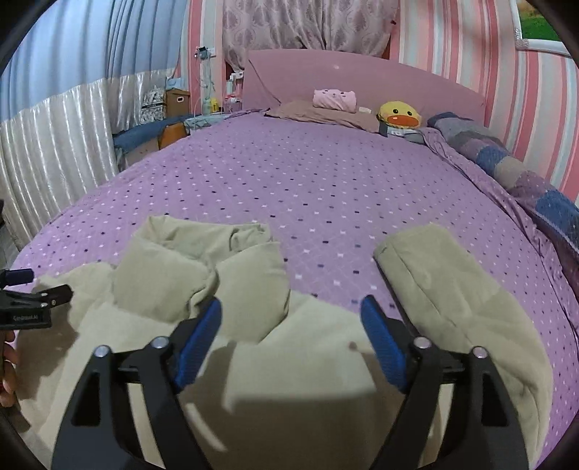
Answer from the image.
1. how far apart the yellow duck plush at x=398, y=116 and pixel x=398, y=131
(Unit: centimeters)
Approx. 11.9 centimetres
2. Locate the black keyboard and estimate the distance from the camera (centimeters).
No black keyboard in view, so I can't say.
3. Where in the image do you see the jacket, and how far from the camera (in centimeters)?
x=290, y=362, 15.1 centimetres
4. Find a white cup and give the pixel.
I don't see a white cup.
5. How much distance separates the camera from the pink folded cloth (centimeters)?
Approx. 124.5 centimetres
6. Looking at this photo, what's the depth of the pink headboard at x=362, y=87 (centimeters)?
Approx. 123.7 centimetres
